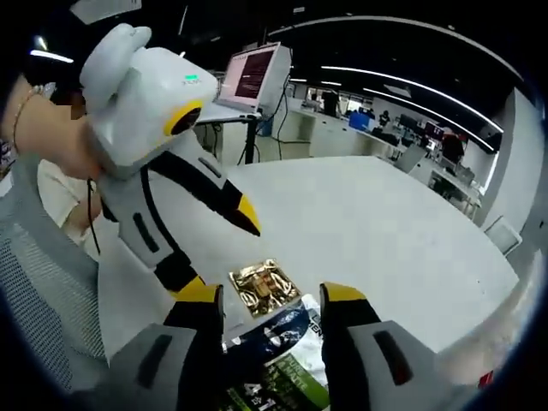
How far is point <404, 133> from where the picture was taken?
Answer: 146.9 in
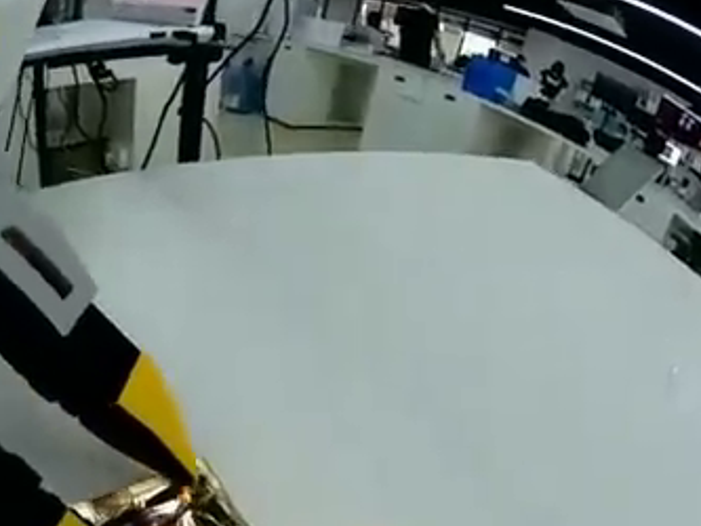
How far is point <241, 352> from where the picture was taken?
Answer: 8.2 in
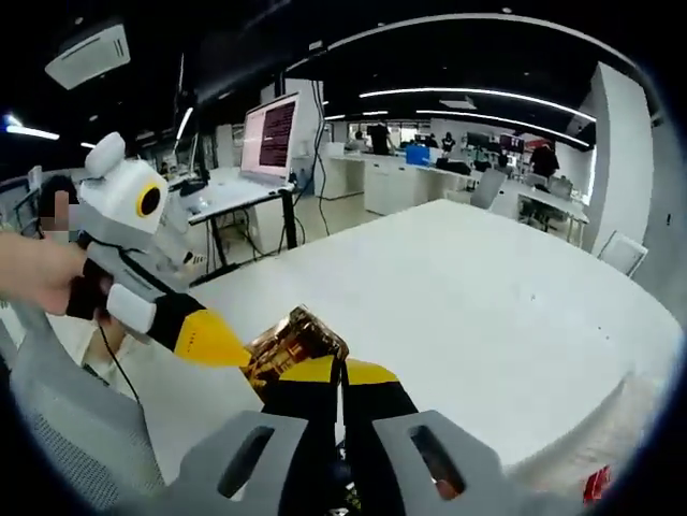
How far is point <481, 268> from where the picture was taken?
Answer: 16.9 in
